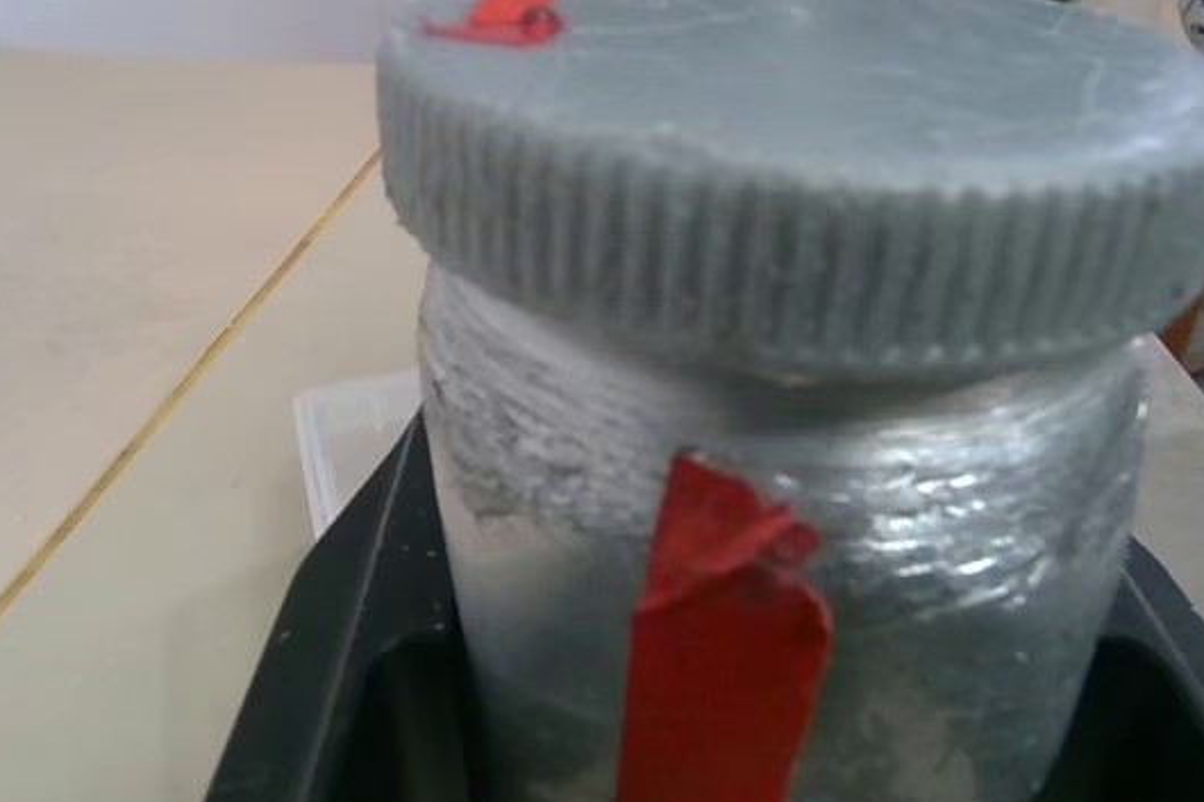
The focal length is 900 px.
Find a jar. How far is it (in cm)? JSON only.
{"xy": [832, 235], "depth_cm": 5.0}
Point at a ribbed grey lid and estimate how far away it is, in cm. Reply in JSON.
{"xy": [782, 171], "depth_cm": 5.0}
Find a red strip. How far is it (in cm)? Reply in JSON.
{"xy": [732, 632], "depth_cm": 5.8}
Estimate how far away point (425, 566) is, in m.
0.065
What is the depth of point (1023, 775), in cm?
6.4
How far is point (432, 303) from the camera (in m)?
0.064
